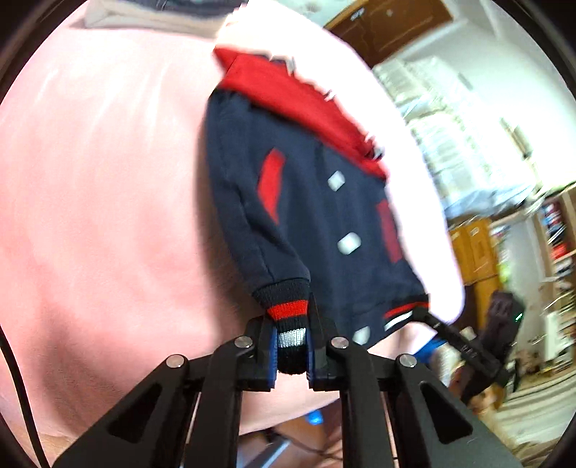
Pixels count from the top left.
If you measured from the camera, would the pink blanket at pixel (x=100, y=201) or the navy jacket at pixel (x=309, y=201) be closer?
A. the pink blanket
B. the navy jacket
A. the pink blanket
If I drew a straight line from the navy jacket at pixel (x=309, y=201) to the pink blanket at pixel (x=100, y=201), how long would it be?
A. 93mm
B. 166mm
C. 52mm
B. 166mm
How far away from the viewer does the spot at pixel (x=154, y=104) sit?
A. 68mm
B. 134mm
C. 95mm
B. 134mm
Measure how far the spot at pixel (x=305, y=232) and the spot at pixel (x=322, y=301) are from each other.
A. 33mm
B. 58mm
B. 58mm
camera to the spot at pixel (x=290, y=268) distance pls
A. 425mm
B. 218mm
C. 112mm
C. 112mm
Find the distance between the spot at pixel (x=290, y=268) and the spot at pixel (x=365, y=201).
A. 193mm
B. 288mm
A. 193mm
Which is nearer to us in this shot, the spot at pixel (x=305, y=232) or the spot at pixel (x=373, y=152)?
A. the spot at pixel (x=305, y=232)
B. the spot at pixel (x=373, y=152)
A. the spot at pixel (x=305, y=232)
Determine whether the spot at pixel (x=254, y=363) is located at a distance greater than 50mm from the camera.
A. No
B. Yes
B. Yes
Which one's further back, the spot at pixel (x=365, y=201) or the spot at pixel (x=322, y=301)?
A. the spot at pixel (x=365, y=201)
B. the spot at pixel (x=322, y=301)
A. the spot at pixel (x=365, y=201)
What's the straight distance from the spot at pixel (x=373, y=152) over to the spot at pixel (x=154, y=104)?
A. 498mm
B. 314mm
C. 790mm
B. 314mm
